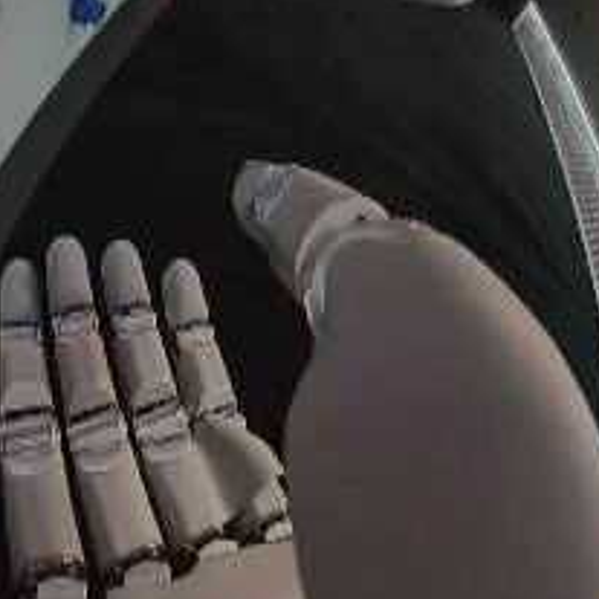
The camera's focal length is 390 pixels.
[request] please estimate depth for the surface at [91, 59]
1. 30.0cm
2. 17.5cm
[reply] 1
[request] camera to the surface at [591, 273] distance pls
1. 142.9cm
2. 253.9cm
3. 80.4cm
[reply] 1
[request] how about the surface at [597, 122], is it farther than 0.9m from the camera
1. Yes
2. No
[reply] 1
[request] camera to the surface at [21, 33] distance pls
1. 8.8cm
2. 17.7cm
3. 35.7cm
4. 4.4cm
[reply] 2
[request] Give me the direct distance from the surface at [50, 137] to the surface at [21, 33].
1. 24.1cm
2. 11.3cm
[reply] 2
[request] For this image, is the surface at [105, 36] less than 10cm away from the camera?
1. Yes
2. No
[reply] 2
